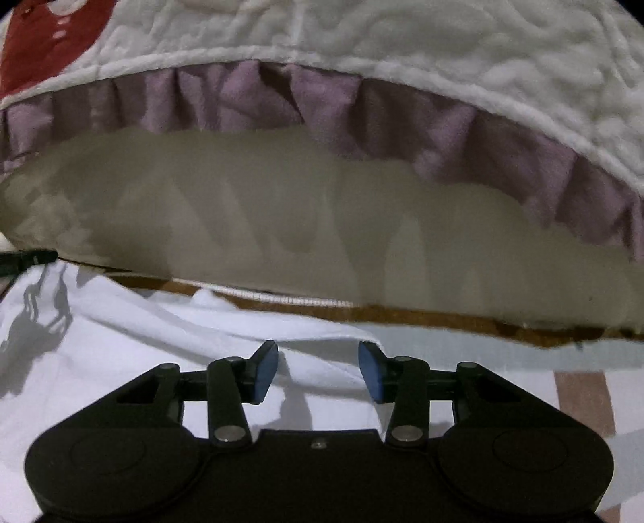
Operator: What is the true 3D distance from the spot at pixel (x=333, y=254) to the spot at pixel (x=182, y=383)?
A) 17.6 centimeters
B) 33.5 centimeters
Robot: A) 17.6 centimeters
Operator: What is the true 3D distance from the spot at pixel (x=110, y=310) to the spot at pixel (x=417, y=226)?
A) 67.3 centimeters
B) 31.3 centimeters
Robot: B) 31.3 centimeters
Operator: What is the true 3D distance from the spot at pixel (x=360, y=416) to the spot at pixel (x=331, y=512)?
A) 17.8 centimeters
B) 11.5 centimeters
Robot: A) 17.8 centimeters
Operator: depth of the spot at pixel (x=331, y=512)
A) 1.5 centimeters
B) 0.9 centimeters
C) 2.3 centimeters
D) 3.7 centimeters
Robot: D) 3.7 centimeters
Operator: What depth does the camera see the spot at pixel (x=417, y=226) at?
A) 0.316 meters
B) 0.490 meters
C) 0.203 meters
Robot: C) 0.203 meters
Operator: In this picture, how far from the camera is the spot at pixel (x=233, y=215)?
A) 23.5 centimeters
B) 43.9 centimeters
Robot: A) 23.5 centimeters
